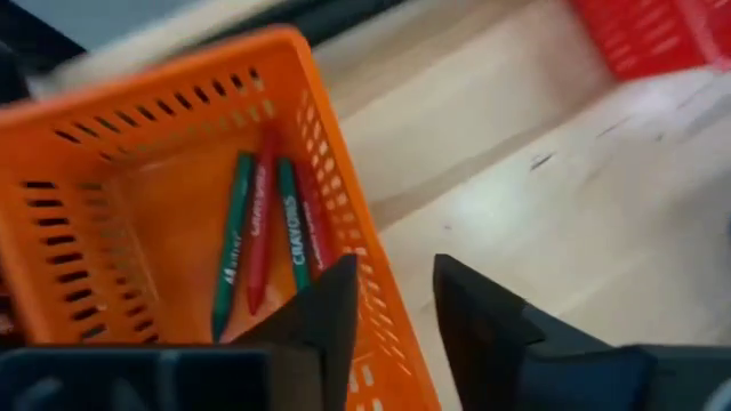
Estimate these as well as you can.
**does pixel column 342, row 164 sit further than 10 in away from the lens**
No.

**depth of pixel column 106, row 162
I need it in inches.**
Roughly 6.2 in.

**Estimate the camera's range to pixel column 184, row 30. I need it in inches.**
Roughly 6.9 in.

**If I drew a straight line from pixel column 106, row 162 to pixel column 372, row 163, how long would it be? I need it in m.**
Roughly 0.119 m.

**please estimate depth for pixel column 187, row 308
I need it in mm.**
Roughly 173 mm.

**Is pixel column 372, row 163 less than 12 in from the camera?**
Yes.

